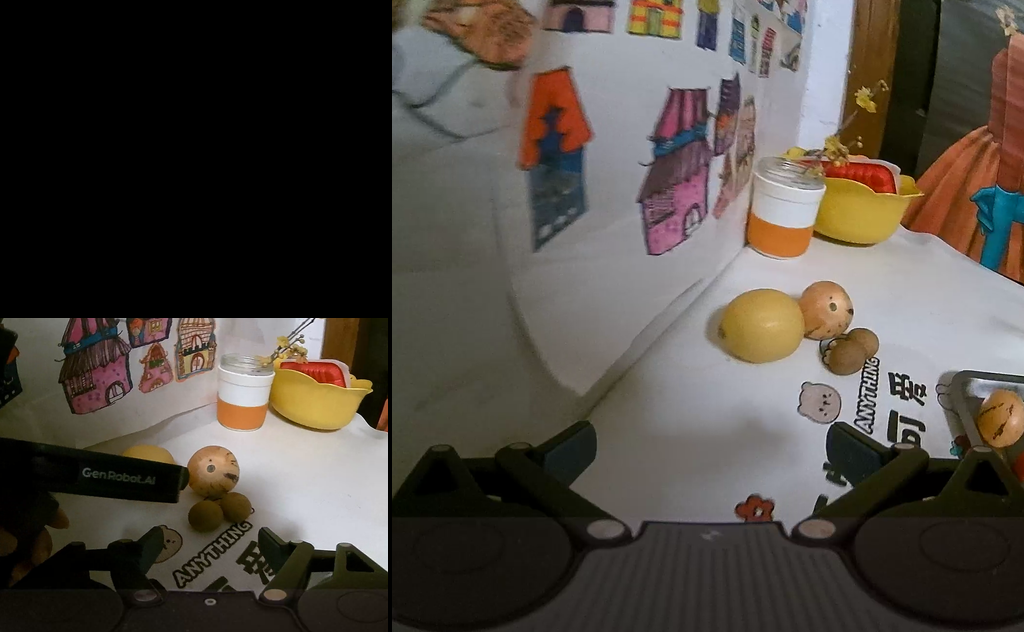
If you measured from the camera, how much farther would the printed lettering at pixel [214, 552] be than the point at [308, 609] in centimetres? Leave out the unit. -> 13.3
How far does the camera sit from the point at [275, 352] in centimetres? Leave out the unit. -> 27.7
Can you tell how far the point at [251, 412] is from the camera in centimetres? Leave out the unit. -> 31.0
